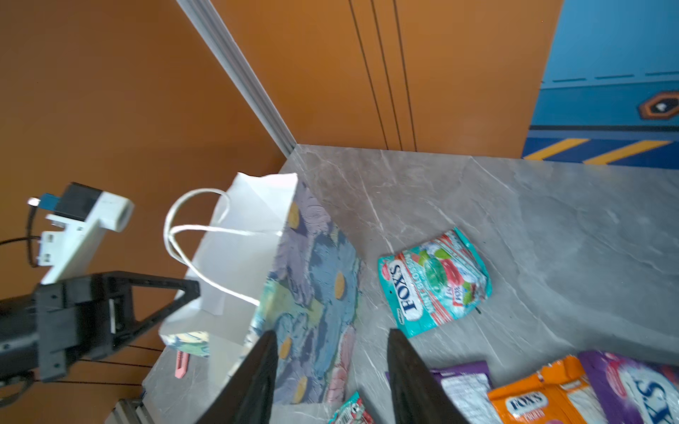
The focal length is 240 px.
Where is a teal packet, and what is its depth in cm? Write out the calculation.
Location: (435, 280)
Opposite edges: (387, 301), (483, 263)
Apparent size = sqrt((483 - 387)^2 + (301 - 263)^2) = 103 px
Real size ≈ 16.2 cm
Distance from the camera = focal length * real size / apparent size = 240 * 16.2 / 103 = 37.7 cm
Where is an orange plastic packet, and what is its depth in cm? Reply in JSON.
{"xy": [552, 396], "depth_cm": 27.3}
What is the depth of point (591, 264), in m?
0.343
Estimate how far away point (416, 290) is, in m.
0.394
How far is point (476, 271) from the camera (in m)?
0.363
